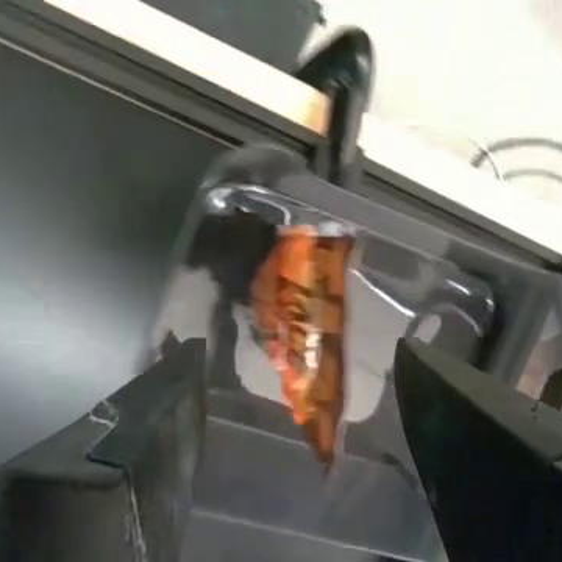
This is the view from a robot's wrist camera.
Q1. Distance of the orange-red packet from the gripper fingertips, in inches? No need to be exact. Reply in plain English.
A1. The distance separating the orange-red packet from the fingertips is 3 in.

